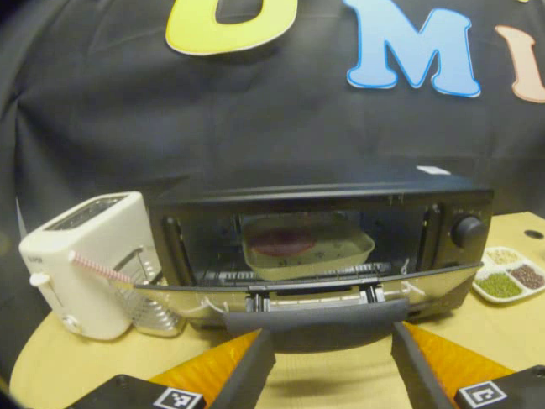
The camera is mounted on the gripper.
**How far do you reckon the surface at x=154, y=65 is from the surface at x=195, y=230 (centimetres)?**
46.2 cm

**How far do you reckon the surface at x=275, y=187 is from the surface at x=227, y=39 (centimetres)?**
45.4 cm

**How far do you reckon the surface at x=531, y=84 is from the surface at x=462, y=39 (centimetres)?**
28.3 cm

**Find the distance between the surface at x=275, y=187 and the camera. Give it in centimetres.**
24.6 cm

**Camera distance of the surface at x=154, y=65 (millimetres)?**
484 mm

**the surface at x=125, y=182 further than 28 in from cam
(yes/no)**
no

